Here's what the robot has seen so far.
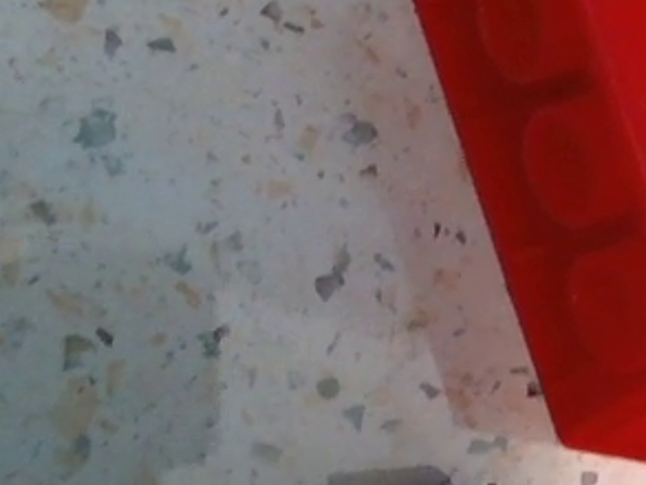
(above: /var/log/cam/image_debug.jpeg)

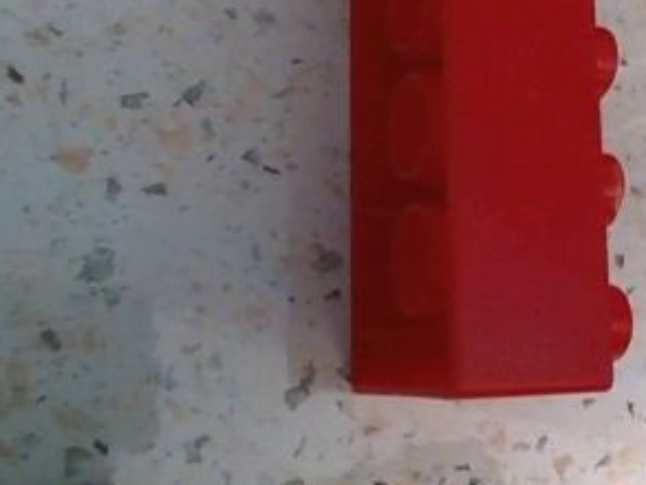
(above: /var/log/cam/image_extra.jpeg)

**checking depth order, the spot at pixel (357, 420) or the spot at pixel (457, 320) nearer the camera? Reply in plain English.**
The closer one is the spot at pixel (457, 320).

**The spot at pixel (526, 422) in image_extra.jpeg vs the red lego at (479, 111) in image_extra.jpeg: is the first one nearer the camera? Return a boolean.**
false

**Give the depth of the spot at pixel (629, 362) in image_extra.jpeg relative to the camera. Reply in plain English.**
12.6 centimetres, roughly.

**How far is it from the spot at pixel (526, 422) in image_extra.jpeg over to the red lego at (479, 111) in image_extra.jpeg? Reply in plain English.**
Around 5.0 centimetres, point to point.

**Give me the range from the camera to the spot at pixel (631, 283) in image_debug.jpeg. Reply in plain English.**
8.0 centimetres, roughly.

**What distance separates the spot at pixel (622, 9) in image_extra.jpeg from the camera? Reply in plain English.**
About 13.5 centimetres.

